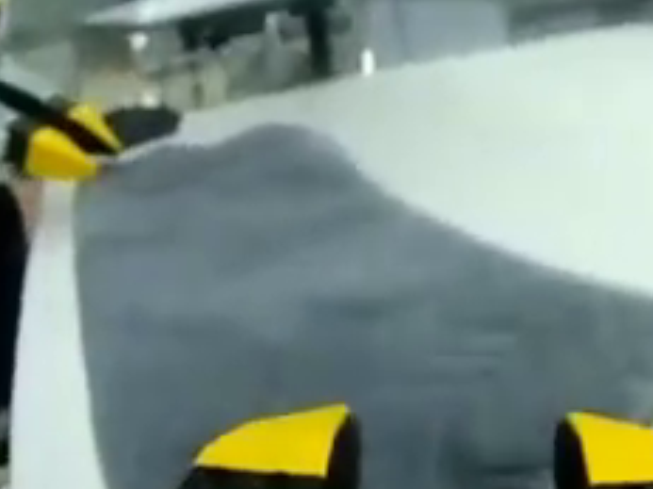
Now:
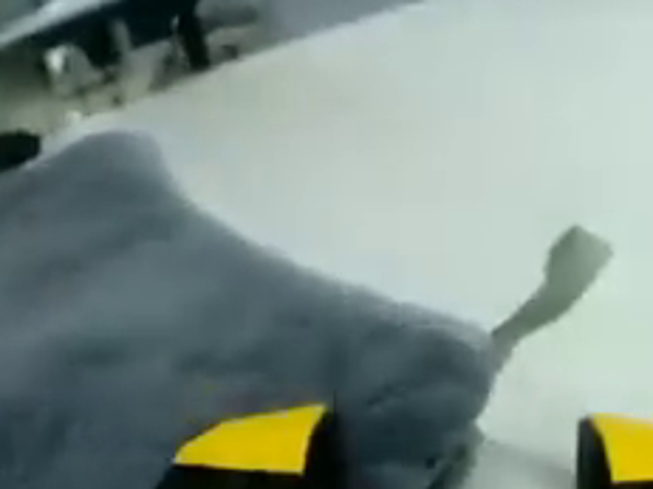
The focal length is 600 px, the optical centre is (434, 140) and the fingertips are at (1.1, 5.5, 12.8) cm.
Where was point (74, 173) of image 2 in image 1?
[261, 156]
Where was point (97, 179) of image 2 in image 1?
[292, 164]
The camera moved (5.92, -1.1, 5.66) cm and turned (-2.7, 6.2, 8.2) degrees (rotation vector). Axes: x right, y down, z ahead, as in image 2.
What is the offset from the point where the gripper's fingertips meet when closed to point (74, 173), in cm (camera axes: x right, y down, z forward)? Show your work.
Same point in image 1: (261, 156)
Lens distortion: too large to triangulate
Estimated depth ~ 28.6 cm
Right of the camera ~ -19.7 cm
Down from the camera ~ 1.8 cm
Offset = (right, down, depth) - fingertips = (-19.7, 1.8, 28.6) - (1.1, 5.5, 12.8) = (-20.8, -3.7, 15.8) cm
Would the fingertips close on that exact spot? no
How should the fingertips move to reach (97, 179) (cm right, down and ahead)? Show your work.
Same point in image 1: (292, 164)
Lens distortion: too large to triangulate
Estimated depth ~ 27.6 cm
Right of the camera ~ -17.5 cm
Down from the camera ~ 2.0 cm
Offset = (right, down, depth) - fingertips = (-17.5, 2.0, 27.6) - (1.1, 5.5, 12.8) = (-18.6, -3.5, 14.8) cm
Would the fingertips close on that exact spot? no
